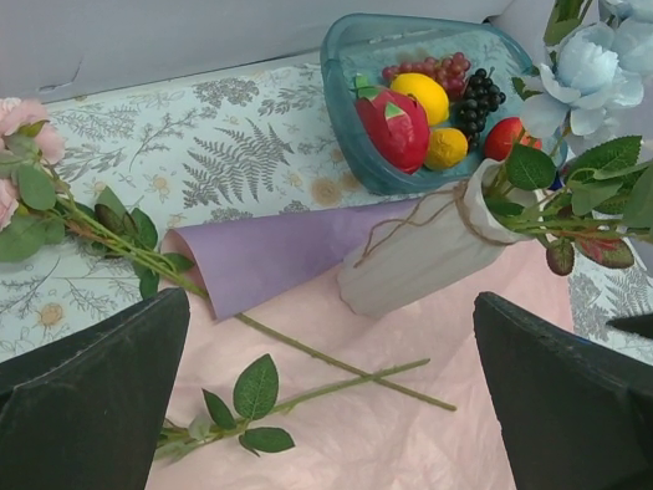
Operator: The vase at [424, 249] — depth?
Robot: around 42.2 centimetres
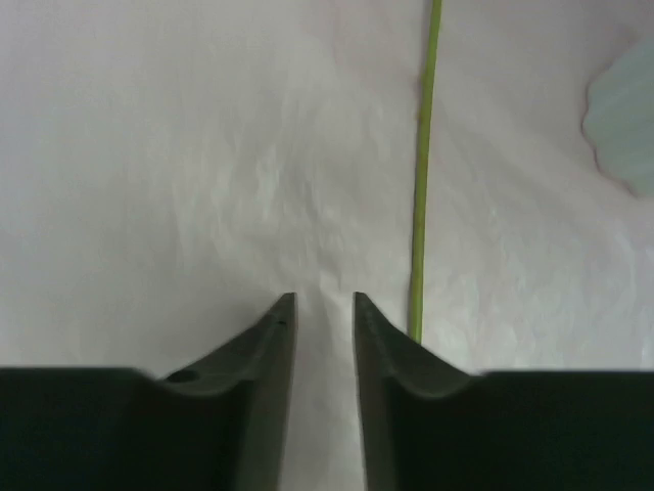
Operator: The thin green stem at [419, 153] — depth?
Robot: around 19.0 centimetres
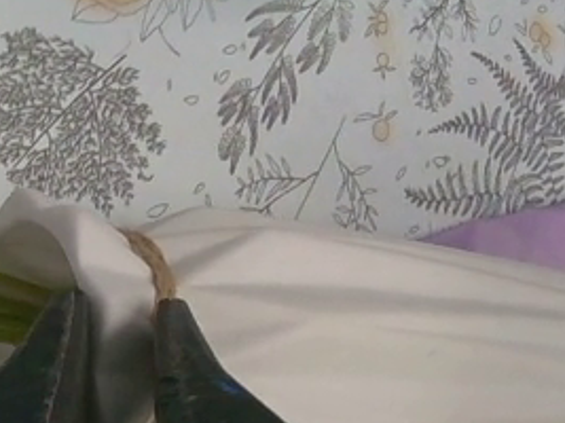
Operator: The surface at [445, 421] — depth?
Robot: around 29.7 centimetres
